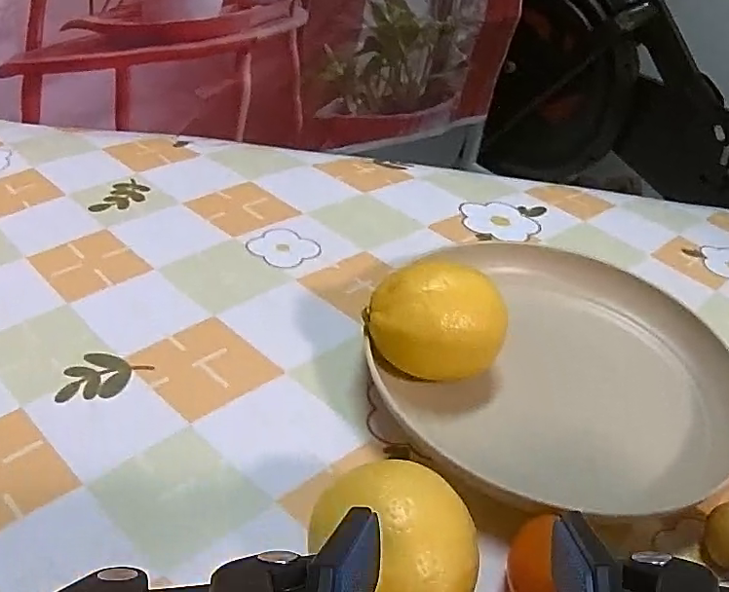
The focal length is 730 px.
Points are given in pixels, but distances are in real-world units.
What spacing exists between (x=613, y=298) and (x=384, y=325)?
0.162m

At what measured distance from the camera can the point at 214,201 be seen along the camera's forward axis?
46.9cm

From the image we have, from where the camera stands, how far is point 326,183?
0.507m

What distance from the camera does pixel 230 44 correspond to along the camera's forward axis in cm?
95.6

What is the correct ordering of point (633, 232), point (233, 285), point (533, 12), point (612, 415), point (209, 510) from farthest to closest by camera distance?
point (533, 12) → point (633, 232) → point (233, 285) → point (612, 415) → point (209, 510)

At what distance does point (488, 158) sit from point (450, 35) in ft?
1.282

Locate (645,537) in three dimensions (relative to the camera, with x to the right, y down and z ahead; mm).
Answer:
(119, 103, 282)

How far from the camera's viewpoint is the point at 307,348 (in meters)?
0.361

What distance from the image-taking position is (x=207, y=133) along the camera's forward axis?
1.008 metres

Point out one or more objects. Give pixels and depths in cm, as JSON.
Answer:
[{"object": "beige plate", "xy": [602, 398], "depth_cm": 34.7}]

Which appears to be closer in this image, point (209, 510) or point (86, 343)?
point (209, 510)

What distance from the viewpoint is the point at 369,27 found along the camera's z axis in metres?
1.121

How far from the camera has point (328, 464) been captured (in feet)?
0.984

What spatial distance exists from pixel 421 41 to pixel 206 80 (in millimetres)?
428

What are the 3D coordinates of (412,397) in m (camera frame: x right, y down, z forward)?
(0.021, 0.046, 0.327)

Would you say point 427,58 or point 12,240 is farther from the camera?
point 427,58

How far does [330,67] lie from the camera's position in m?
1.113

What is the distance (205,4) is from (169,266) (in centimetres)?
61.7
